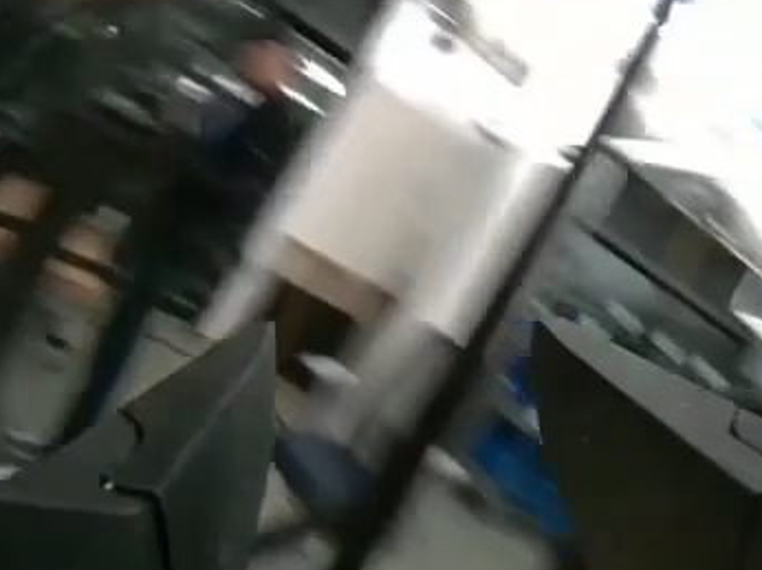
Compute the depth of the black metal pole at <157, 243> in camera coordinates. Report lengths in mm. 1947 millimetres
